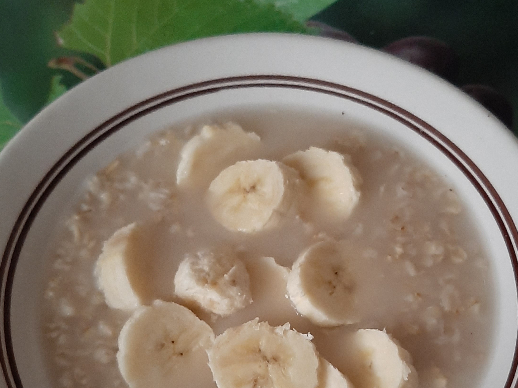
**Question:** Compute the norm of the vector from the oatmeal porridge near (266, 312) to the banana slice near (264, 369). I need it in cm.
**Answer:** 2.3 cm.

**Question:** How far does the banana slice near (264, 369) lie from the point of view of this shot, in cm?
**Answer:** 27.2 cm.

